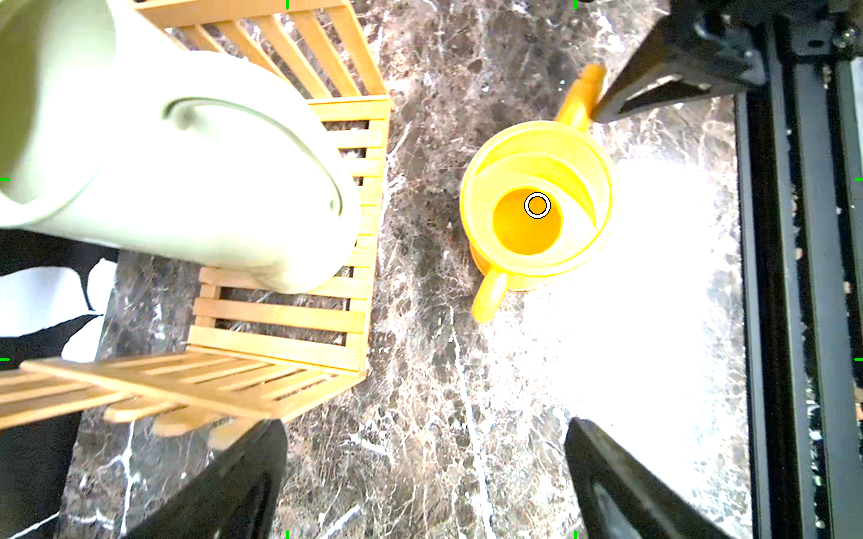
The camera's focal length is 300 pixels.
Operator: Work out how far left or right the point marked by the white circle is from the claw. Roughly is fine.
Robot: Right by 7 centimetres.
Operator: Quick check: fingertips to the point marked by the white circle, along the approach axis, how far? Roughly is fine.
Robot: 12 centimetres.
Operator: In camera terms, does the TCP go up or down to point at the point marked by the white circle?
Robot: Up.
